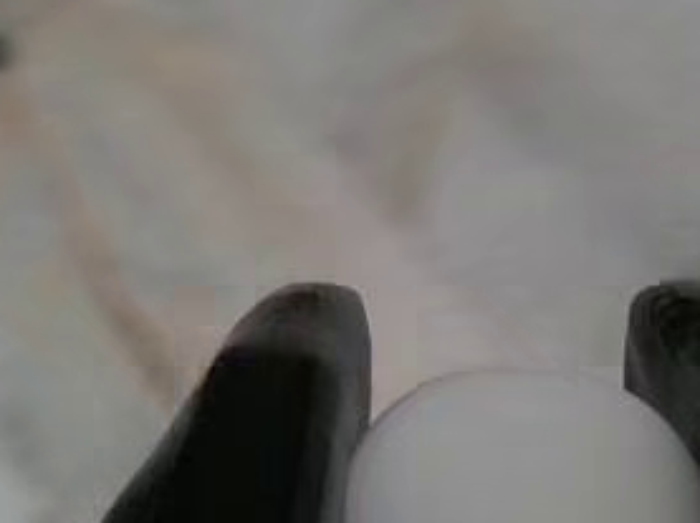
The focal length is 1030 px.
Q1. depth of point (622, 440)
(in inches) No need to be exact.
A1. Roughly 3 in from the viewpoint.

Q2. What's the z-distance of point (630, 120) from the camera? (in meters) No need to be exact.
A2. Looks like 0.60 m.

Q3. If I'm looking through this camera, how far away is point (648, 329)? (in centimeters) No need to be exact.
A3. It's about 9 cm away.

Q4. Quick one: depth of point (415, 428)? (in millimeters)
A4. About 81 mm.

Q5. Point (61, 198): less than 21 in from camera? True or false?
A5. false

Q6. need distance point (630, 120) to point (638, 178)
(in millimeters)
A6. Somewhere around 35 mm.

